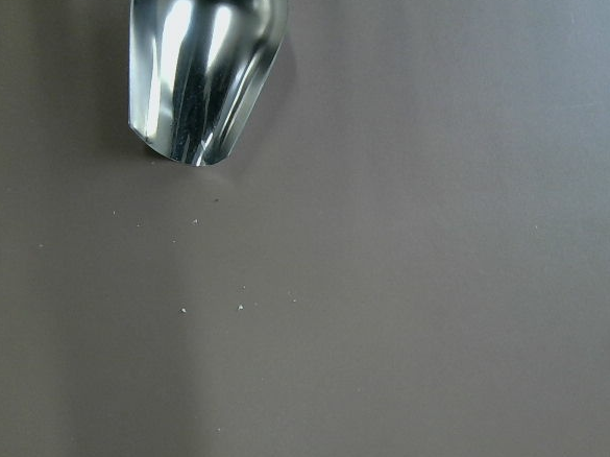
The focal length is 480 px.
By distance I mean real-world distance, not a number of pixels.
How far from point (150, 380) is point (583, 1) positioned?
1.366ft

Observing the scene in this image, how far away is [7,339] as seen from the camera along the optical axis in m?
0.34

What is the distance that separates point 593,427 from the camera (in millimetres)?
357

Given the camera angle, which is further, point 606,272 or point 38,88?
point 606,272

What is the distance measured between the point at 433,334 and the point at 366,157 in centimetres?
13.7

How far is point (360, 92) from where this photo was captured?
1.126ft

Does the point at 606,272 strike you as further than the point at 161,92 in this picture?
Yes

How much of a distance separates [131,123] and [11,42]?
0.354 ft

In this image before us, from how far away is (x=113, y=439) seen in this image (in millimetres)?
340

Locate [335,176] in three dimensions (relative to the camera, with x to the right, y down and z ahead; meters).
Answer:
(0.022, -0.037, 0.344)

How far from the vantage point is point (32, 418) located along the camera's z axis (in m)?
0.34

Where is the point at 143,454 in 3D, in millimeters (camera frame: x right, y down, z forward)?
(-113, 158, 341)

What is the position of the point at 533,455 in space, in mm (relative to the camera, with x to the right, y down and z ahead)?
(170, 168, 355)

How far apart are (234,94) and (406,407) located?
0.823ft

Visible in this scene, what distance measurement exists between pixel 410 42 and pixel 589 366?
274mm

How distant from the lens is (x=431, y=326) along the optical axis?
0.35m

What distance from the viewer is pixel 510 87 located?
1.143ft

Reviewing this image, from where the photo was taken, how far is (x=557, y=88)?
13.79 inches

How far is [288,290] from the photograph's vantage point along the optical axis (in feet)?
1.13

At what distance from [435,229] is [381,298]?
0.06m
